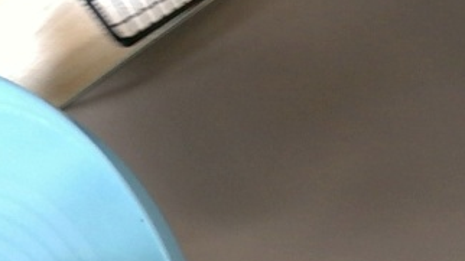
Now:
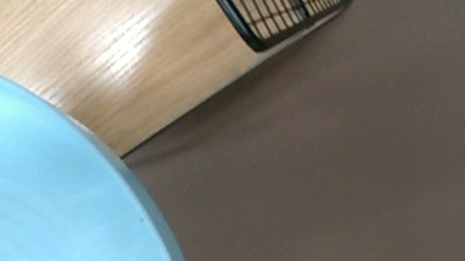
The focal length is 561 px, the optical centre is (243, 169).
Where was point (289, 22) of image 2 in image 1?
[178, 3]
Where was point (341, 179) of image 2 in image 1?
[276, 114]
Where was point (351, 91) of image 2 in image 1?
[281, 35]
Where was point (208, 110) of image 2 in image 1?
[157, 50]
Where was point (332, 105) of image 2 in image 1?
[265, 48]
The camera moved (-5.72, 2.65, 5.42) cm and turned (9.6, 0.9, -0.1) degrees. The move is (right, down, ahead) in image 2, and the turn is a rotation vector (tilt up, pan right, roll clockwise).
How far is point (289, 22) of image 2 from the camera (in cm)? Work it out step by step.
In image 1: (178, 3)
Lens distortion: small
Without the rotation = (178, 3) rotated by (-9.6, -0.9, 0.1) degrees = (172, 101)
Disparity in x = 172 - 289 = -117 px
Pixels from centre = 172 - 243 = -71 px
Depth = (focal length · move right - pixels from centre · move ahead) / disparity = (561 · (-5.72) - (-71) · 5.42) / (-117) = (-3208.92 - (-384.82)) / (-117) = -2824.1 / (-117) = 24.1 cm
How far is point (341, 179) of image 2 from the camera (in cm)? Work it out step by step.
In image 1: (276, 114)
Lens distortion: small
Without the rotation = (276, 114) rotated by (-9.6, -0.9, 0.1) degrees = (267, 208)
Disparity in x = 267 - 341 = -74 px
Pixels from centre = 267 - 243 = 24 px
Depth = (focal length · move right - pixels from centre · move ahead) / disparity = (561 · (-5.72) - 24 · 5.42) / (-74) = (-3208.92 - 130.08) / (-74) = -3339 / (-74) = 45.1 cm
